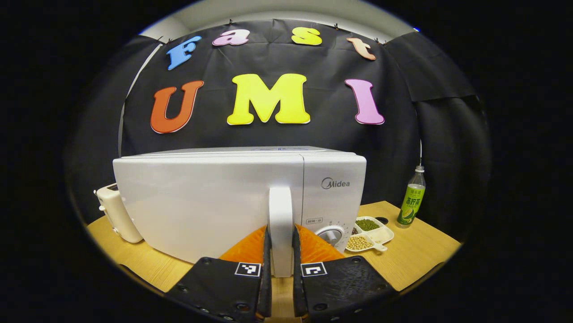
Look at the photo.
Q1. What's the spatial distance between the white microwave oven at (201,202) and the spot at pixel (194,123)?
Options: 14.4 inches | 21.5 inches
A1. 21.5 inches

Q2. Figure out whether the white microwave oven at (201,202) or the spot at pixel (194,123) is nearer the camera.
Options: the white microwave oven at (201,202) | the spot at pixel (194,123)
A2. the white microwave oven at (201,202)

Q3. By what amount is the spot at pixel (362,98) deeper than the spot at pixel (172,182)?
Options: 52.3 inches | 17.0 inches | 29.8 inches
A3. 17.0 inches

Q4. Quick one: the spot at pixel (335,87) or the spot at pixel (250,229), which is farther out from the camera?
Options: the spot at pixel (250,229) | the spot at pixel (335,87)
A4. the spot at pixel (335,87)

